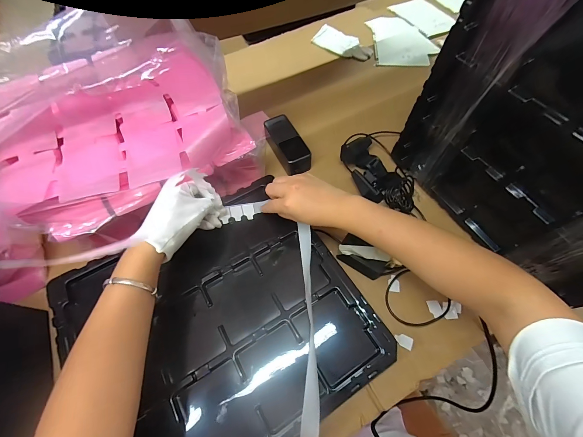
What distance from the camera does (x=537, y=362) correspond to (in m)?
0.234

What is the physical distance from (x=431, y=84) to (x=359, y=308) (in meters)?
0.351

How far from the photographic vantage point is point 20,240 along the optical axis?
41.1 cm

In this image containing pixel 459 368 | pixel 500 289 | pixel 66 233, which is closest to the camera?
pixel 500 289

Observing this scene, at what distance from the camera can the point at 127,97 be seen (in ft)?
1.350

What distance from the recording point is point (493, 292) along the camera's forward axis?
0.293 metres

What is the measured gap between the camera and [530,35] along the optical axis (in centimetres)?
28.3

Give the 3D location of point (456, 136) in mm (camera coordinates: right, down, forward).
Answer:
(256, -127, 412)

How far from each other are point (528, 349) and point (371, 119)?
1.537ft

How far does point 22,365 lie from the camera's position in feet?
1.468

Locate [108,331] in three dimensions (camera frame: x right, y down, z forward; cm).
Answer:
(-17.7, 10.9, 25.8)

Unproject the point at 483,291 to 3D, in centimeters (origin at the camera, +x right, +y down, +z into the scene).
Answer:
(21.6, 8.2, 30.0)

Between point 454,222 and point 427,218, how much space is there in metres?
0.044

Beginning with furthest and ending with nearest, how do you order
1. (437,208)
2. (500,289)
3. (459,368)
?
(459,368) → (437,208) → (500,289)

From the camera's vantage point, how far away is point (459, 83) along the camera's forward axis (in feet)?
1.213

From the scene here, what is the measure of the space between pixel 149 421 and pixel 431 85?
0.595m

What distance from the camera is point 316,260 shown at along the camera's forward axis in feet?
1.314

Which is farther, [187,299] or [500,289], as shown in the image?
[187,299]

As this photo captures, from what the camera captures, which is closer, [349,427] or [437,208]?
[349,427]

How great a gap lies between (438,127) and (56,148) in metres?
0.576

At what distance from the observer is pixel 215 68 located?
37.0 centimetres

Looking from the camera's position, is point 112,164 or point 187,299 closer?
point 112,164

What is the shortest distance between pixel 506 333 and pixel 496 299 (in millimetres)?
36
